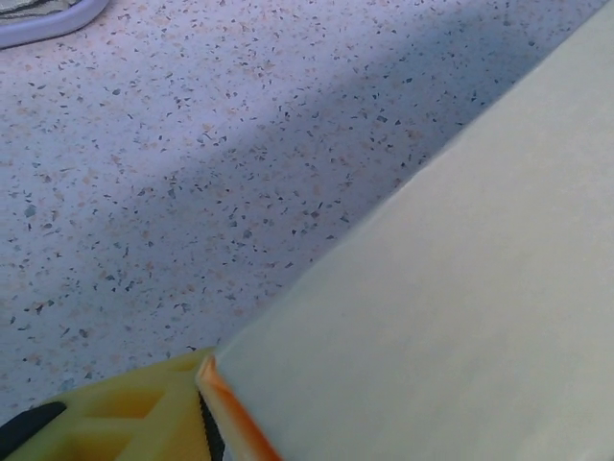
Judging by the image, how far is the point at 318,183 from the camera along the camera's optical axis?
16.2 cm

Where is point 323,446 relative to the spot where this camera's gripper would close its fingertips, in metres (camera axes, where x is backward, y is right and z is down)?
(0.033, 0.001, 0.001)

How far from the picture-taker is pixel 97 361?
0.430 feet

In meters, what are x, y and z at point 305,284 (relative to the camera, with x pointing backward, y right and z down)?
(-0.069, 0.000, 0.010)

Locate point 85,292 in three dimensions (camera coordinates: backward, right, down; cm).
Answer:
(-13.8, -8.3, 2.3)

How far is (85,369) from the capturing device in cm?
13.0

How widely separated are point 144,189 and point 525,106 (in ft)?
0.448

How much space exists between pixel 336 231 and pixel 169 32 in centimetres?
12.7

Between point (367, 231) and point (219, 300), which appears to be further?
point (219, 300)

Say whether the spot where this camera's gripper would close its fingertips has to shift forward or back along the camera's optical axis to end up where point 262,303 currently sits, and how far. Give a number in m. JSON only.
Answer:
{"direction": "forward", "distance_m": 0.050}

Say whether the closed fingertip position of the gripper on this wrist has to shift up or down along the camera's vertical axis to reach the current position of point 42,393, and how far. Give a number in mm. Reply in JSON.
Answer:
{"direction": "down", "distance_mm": 22}

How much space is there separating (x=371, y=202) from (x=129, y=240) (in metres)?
0.100

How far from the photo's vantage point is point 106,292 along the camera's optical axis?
13.9cm

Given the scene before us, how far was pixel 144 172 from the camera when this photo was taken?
156mm

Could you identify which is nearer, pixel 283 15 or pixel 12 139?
pixel 12 139

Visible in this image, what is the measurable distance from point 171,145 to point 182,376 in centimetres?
11.4

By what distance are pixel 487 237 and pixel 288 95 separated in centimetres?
13.4

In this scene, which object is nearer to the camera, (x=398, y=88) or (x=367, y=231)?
(x=367, y=231)

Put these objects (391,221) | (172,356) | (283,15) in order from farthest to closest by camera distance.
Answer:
(283,15)
(172,356)
(391,221)

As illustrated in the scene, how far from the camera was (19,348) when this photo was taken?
130mm

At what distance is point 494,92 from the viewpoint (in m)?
0.187

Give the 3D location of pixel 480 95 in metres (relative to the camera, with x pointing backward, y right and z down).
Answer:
(-0.186, 0.087, -0.067)

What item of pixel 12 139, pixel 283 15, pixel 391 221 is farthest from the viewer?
pixel 283 15

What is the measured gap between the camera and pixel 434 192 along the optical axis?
2.67 inches

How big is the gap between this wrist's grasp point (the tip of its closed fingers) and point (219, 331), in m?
0.057

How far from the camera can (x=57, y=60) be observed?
16.9 centimetres

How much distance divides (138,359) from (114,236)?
4.8 centimetres
